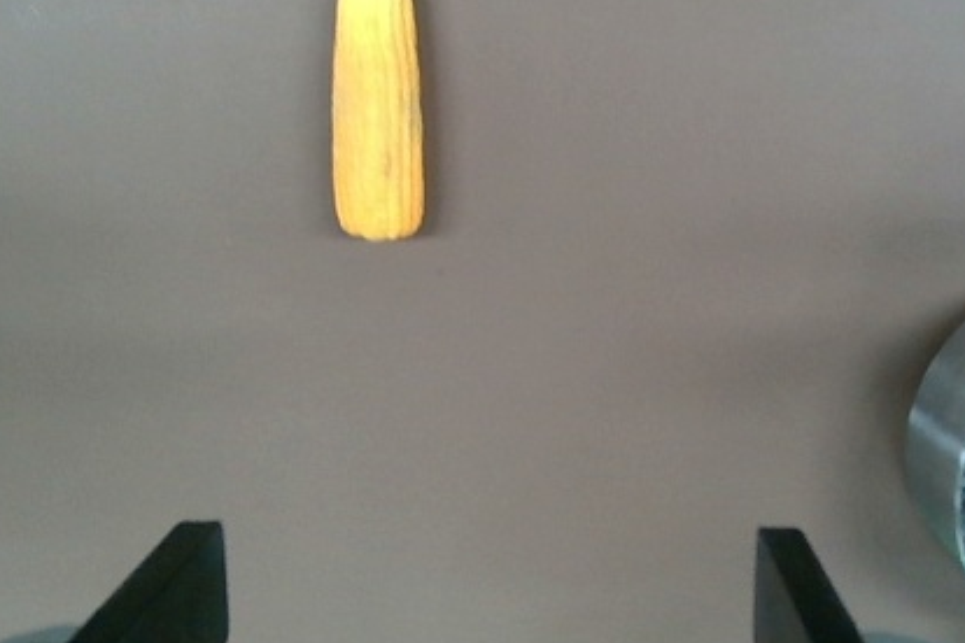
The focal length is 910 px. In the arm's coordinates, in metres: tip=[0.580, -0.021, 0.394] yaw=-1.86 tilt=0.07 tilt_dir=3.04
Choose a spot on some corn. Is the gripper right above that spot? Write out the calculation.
Corn: pixel (374, 101)
Where the gripper would land: (525, 199)
Offset right in the image ≈ -0.081 m
Offset up in the image ≈ 0.065 m
Image right, in the arm's axes = (cos(yaw), sin(yaw)) = (cos(-1.86), sin(-1.86)) = (-0.285, -0.958)
Image up, in the arm's axes = (-sin(yaw), cos(yaw)) = (0.958, -0.285)
Move = offset right × image right + offset up × image up = -0.081 × (-0.285, -0.958) + 0.065 × (0.958, -0.285) = (0.085, 0.059) m
New position = tip + move = (0.580, -0.021) + (0.085, 0.059) = (0.665, 0.038) m
Distance to move = √(0.085² + 0.059²) = 0.103 m
Lined up (within 0.02 m)? 0.103 ≥ 0.02, so no
